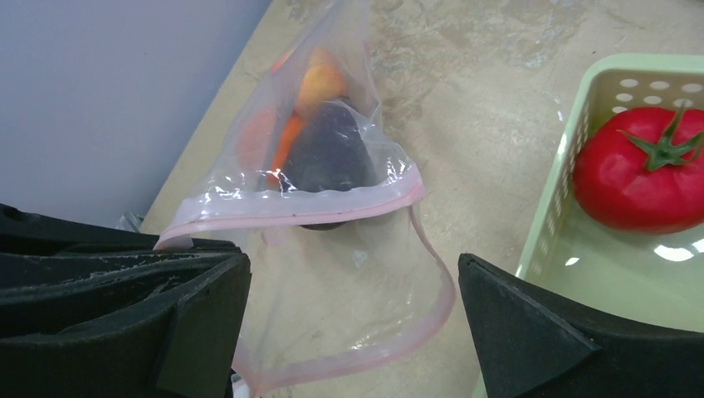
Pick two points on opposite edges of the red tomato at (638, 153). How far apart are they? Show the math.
Real size ≈ 7.5 cm
Endpoints: (638, 108), (638, 231)
Size in pixels = 231 - 108 = 123 px
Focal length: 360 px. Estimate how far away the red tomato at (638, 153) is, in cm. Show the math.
Depth = focal length × real size / size in pixels = 360 × 7.5 / 123 = 22.0 cm
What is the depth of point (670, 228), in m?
0.203
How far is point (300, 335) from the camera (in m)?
0.361
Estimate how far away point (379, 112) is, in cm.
37.3
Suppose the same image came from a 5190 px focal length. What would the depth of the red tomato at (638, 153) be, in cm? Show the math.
Depth = focal length × real size / size in pixels = 5190 × 7.5 / 123 = 316.5 cm
